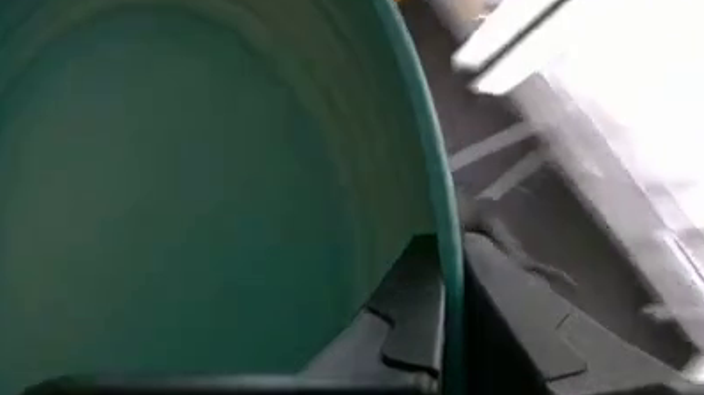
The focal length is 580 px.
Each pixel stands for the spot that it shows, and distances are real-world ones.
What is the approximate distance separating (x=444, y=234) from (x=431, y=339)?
25 millimetres

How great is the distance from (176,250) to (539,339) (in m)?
0.116

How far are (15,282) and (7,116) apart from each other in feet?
0.165

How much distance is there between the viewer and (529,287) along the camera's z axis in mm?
78

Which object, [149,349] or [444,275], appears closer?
[444,275]

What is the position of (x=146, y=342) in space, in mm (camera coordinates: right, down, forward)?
(-55, 39, 159)

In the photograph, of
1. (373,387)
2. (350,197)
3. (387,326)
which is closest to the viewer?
(373,387)

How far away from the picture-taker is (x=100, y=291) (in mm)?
165

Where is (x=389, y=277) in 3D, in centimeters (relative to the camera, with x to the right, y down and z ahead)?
(0.5, 1.1, 8.3)

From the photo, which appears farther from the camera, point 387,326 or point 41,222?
point 41,222

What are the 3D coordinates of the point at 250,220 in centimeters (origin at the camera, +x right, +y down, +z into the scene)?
(-2.6, 0.6, 15.0)

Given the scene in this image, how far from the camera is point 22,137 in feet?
0.581

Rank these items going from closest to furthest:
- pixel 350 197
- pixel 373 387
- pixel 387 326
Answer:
1. pixel 373 387
2. pixel 387 326
3. pixel 350 197

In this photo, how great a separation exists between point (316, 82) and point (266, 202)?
33 millimetres

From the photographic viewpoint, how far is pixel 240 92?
0.152m

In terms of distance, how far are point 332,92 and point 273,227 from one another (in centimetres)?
3.7

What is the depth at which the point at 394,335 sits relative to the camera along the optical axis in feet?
0.218

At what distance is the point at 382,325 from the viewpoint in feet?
0.226

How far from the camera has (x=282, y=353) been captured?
14.7 cm

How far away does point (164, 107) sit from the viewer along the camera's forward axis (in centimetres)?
16.0

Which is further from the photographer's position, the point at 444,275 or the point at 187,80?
the point at 187,80

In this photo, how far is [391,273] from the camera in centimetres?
8.5

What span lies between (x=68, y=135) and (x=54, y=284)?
0.043m
